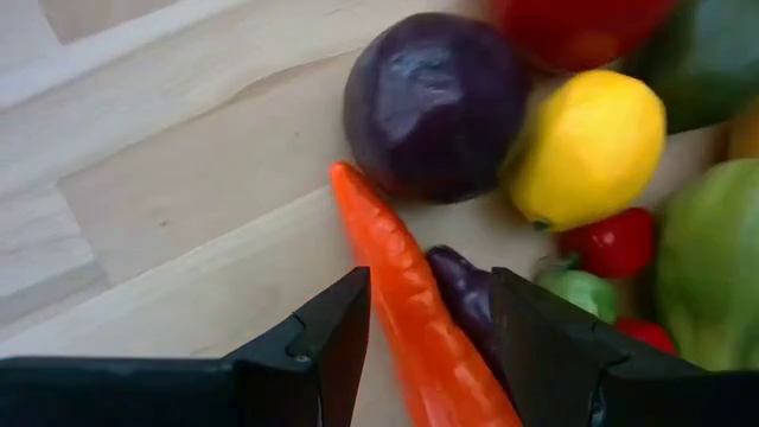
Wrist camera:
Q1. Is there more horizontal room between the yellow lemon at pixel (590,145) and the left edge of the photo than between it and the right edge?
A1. Yes.

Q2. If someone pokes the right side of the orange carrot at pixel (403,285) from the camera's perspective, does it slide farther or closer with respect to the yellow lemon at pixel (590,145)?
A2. Farther.

